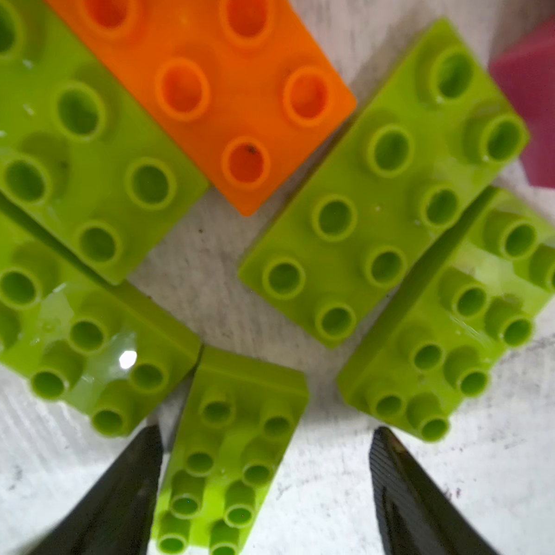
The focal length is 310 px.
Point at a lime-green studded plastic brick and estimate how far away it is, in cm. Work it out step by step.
Location: (440, 132)
Edges: (337, 145), (443, 230)
Span in pixels = √((443 − 337)² + (230 − 145)²) = 136 px
Real span ≈ 3.0 cm
Depth = focal length × real span / span in pixels = 310 × 3.0 / 136 = 6.8 cm
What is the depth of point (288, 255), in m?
0.071
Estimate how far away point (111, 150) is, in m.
0.063
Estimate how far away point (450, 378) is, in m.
0.084
